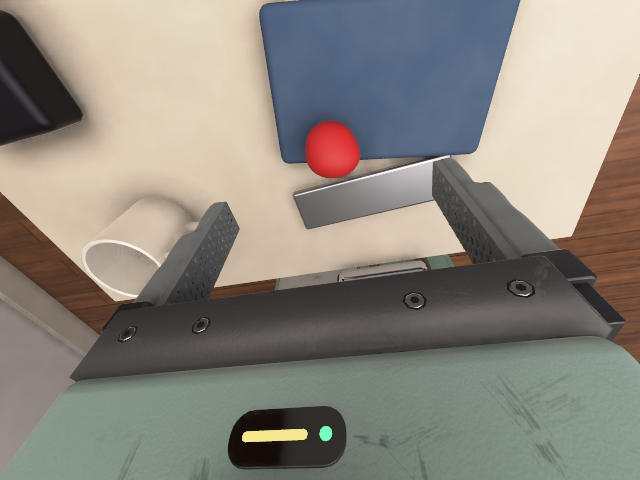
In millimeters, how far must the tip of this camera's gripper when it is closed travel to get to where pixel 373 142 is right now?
147

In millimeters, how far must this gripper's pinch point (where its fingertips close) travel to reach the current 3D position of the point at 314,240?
225

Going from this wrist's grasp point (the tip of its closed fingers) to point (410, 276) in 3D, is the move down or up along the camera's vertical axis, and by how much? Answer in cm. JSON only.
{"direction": "down", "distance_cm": 3.2}

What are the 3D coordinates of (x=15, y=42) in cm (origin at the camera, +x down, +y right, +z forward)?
(-16.2, -25.0, 22.5)

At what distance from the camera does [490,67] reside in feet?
0.75

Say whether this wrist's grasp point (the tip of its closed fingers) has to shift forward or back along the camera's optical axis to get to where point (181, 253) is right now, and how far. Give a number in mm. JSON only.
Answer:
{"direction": "back", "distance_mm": 32}

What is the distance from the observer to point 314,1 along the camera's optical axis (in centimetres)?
20.8

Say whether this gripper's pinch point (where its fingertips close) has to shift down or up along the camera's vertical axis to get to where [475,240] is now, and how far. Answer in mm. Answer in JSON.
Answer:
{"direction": "down", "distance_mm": 23}

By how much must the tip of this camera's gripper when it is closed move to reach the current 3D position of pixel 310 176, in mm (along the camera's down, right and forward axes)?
(-50, -15, 166)

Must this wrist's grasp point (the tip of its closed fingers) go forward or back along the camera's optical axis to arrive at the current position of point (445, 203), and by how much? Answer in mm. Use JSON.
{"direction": "back", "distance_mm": 25}

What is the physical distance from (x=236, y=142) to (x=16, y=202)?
308 millimetres

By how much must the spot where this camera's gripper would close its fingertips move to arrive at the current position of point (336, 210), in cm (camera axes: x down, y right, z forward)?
(-1.3, 1.6, 18.1)

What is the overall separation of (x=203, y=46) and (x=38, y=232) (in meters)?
1.75

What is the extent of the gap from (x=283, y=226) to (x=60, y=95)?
0.818 ft

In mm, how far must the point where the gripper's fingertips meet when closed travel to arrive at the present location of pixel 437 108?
171

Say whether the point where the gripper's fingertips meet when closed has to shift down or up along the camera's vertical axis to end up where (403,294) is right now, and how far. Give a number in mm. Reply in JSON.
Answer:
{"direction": "down", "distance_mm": 35}

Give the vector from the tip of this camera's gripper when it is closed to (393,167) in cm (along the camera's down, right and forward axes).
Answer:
(-5.6, 7.6, 14.8)

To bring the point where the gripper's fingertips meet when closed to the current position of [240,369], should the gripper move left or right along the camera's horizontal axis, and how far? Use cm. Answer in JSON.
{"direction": "left", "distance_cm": 2.0}

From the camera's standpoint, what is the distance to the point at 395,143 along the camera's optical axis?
269 mm

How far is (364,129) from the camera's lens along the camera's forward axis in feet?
0.86
